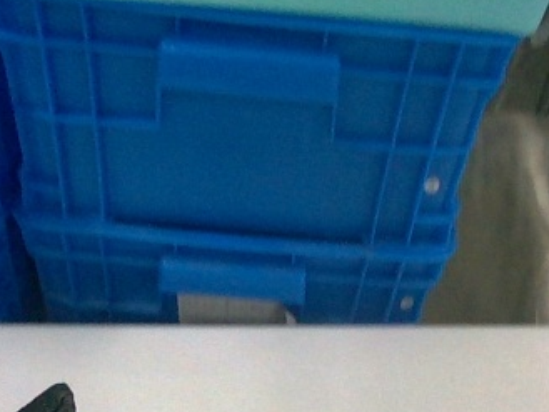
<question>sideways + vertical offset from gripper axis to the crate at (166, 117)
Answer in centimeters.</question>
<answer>Left: 9.1 centimetres; down: 6.2 centimetres.</answer>
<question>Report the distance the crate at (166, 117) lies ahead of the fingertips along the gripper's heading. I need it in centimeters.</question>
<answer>32.5 centimetres.</answer>
